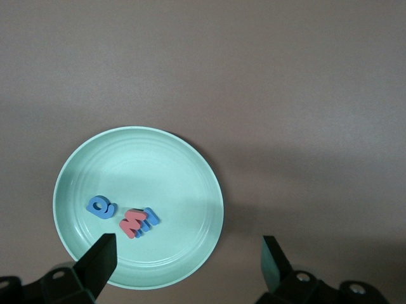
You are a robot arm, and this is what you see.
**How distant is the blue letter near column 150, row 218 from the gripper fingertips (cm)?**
About 15.1 centimeters from the blue letter near column 150, row 218.

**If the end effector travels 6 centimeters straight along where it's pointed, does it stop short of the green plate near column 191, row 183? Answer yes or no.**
Yes.

